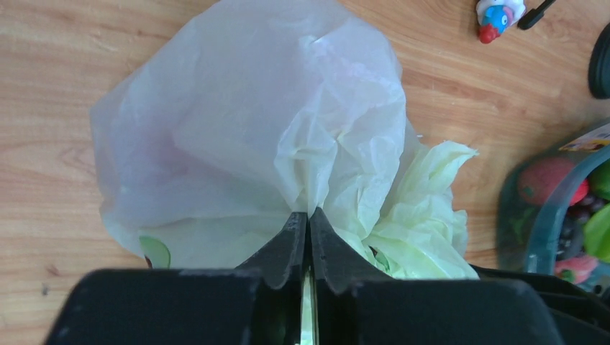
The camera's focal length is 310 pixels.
Q: Need depth of the point at 490,141 from the camera. (Unit: m) No need to be exact. Just the number.
A: 0.38
Q: Depth estimate for the point at 42,132, please. (Unit: m) No need to be exact. Just the number.
A: 0.19
Q: Does the point at 118,247 appear deeper in the image than the point at 557,50? Write 1 for yes and 0 for no.
A: 0
Q: Camera distance of the point at 413,167 (m)? No need to be exact. Just the number.
A: 0.24
Q: What's the distance to the point at 83,218 from the camera position (m)? No need to be exact. Just the number.
A: 0.21
Q: How much distance separates the camera from the point at 57,283 (m)? No need to be exact. Just the number.
A: 0.21
Q: How far apart, point to point, are the point at 557,50 and the point at 83,218 (m)? No need to be exact. Just the number.
A: 0.53
